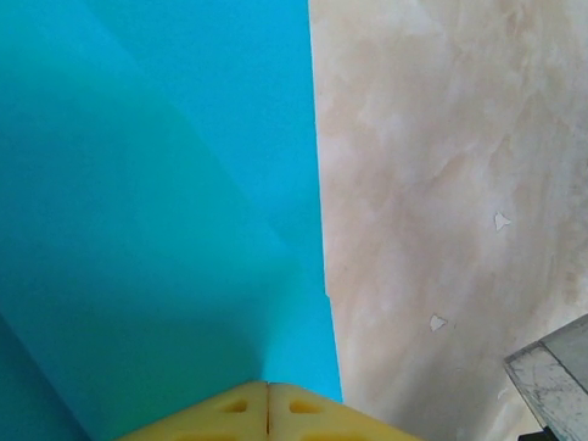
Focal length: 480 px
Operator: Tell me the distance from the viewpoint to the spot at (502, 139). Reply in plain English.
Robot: Looks like 170 millimeters.
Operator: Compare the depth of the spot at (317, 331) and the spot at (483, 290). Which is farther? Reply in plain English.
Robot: The spot at (483, 290).
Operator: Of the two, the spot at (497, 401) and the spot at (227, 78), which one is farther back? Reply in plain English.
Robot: The spot at (497, 401) is the more distant one.
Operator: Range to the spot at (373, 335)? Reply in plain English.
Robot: It's 124 millimeters away.
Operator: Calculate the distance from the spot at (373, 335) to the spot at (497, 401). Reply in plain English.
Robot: Somewhere around 111 millimeters.
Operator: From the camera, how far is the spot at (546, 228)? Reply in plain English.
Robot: 220 millimeters, roughly.
